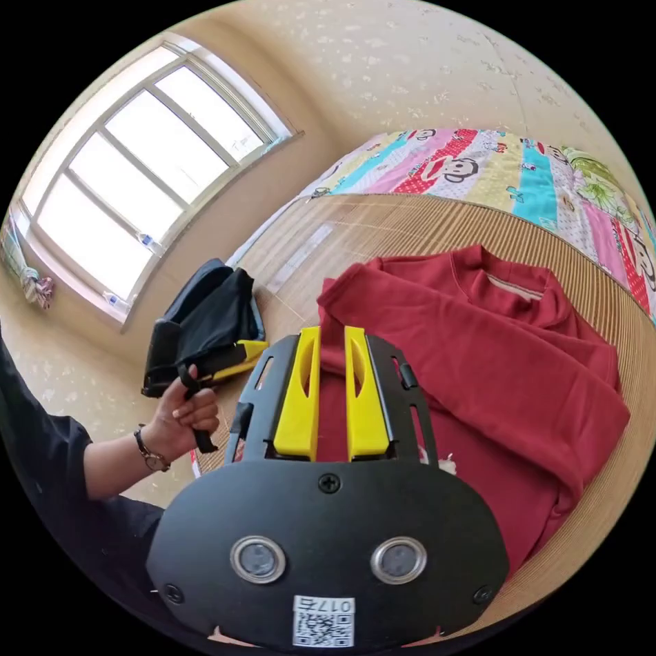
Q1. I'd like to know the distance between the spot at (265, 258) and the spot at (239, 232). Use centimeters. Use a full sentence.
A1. Going straight from the spot at (265, 258) to the spot at (239, 232) covers 77.0 cm.

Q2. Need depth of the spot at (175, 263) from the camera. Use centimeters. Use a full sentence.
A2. The spot at (175, 263) sits 106.2 cm from the camera.

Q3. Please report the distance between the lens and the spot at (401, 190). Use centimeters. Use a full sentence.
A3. The distance between the lens and the spot at (401, 190) is 47.8 cm.

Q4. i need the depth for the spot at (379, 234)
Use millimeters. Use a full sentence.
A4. The spot at (379, 234) has a depth from the camera of 421 mm.

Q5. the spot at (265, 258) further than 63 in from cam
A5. No

